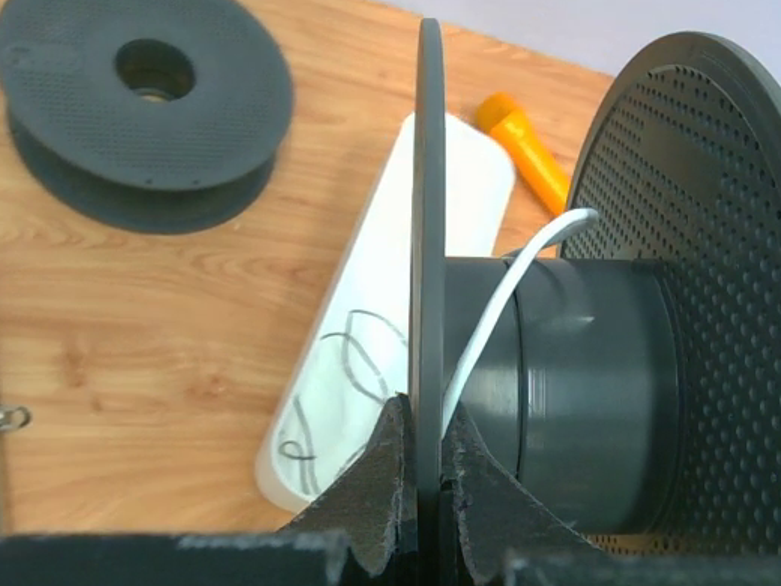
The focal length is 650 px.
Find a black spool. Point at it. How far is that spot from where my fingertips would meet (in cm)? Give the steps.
Where the fingertips would meet: pixel (429, 414), depth: about 14.9 cm
Black spool: pixel (143, 72), depth: about 48.0 cm
Forward = object depth - fingertip depth = 48.0 - 14.9 = 33.1 cm
Right of the fingertips: about -21.6 cm
Down from the fingertips: about -21.5 cm
Distance = sqrt(forward^2 + right^2 + down^2) = sqrt(33.1^2 + (-21.6)^2 + (-21.5)^2) = 45.0 cm
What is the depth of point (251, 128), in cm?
47.6
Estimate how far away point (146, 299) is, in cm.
46.7
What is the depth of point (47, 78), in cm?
42.4
